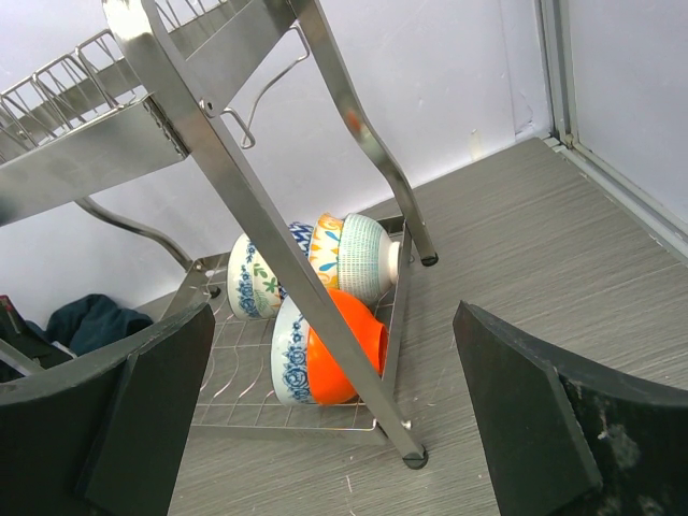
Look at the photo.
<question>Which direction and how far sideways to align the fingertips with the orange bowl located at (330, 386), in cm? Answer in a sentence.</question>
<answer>Measured sideways from the fingers, the position of the orange bowl located at (330, 386) is 0.5 cm left.</answer>
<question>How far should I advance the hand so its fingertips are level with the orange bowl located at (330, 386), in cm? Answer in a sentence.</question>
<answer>The approach-axis offset between the TCP and the orange bowl located at (330, 386) is 7.2 cm.</answer>
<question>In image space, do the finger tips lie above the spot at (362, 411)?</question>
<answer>Yes.</answer>
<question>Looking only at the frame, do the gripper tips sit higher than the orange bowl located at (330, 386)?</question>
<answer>Yes.</answer>
